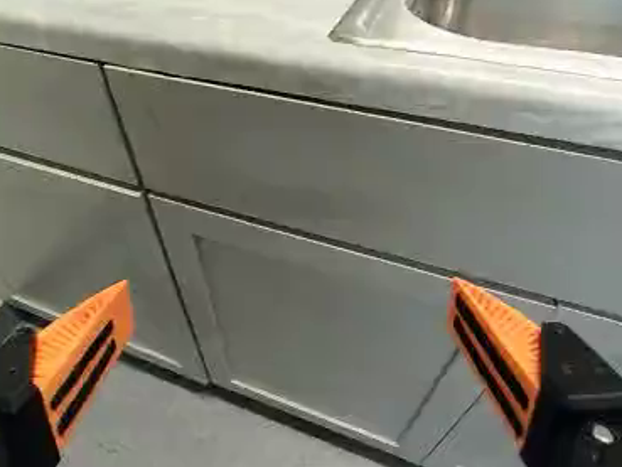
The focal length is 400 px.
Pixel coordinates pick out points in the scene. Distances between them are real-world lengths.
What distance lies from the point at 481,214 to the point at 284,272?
247 millimetres

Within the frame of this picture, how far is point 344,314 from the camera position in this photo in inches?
20.86

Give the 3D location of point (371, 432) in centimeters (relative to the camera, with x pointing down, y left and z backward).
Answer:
(36.1, -10.8, -77.4)

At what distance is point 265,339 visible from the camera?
0.650m

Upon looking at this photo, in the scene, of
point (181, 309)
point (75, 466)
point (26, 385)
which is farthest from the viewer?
point (75, 466)

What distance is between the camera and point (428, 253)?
417 millimetres

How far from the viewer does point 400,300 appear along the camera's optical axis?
47.8 centimetres

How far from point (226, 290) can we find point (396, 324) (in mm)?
242

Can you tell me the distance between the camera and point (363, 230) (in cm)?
42.5

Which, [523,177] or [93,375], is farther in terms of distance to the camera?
[523,177]

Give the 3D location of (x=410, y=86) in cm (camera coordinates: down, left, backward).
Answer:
(-10.7, -7.2, -29.1)

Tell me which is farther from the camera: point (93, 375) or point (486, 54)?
point (486, 54)

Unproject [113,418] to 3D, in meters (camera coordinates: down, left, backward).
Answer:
(0.396, 0.424, -0.870)

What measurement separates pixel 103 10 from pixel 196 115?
0.134 meters

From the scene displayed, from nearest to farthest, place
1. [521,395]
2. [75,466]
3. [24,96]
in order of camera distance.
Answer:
1. [521,395]
2. [24,96]
3. [75,466]

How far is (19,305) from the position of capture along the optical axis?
94.4 cm

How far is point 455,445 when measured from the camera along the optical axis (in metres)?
0.708

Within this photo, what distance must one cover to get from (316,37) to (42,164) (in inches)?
17.50

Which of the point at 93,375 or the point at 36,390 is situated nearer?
the point at 36,390

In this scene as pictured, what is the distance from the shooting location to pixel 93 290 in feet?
2.402

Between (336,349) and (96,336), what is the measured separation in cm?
48.1

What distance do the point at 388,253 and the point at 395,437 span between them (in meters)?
0.477

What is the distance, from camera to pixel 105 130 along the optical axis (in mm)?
441
